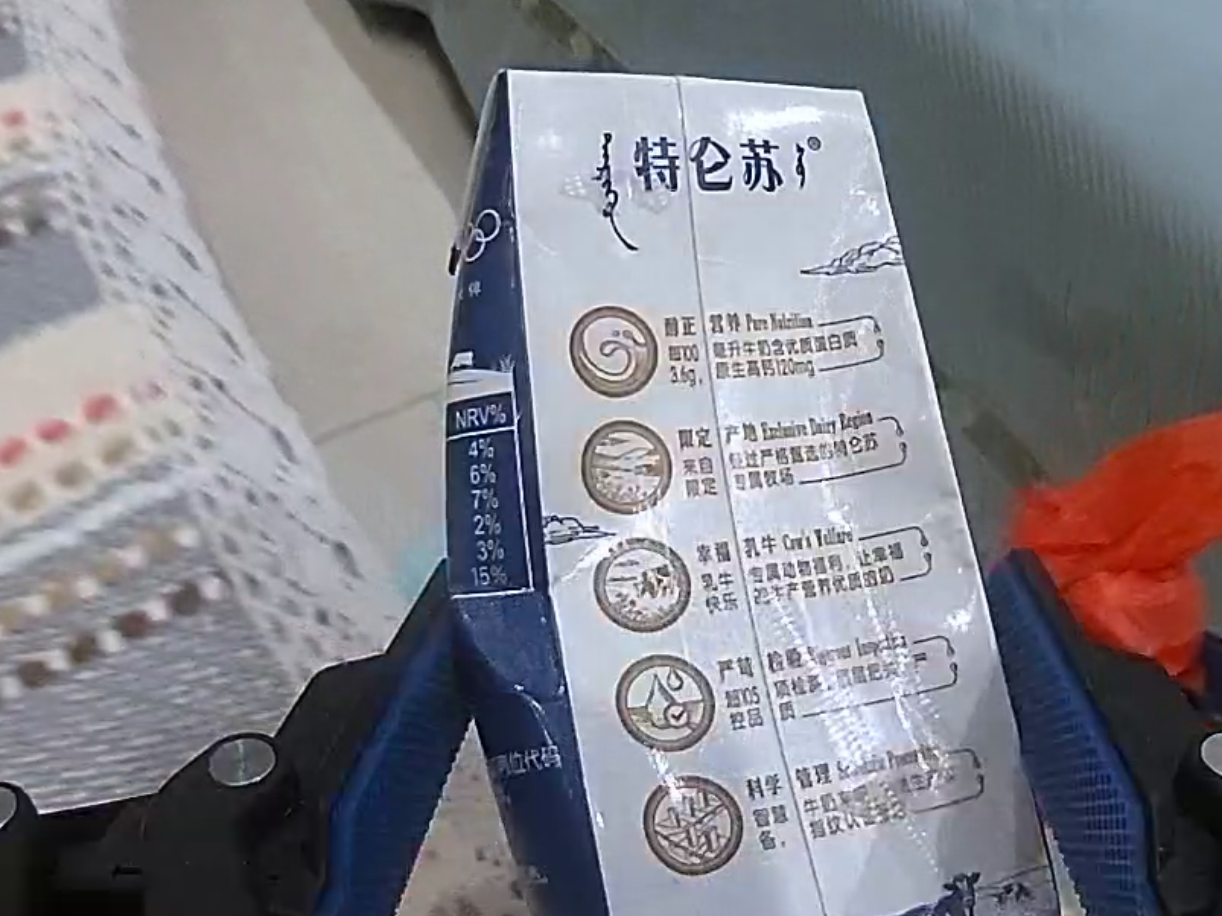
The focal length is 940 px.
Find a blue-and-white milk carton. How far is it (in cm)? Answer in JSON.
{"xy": [729, 647], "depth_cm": 9.9}
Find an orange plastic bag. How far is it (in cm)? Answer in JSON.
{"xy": [1119, 537], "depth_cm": 23.1}
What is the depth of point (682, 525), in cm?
10.3
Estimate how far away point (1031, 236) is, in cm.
50.8
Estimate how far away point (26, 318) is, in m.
0.185
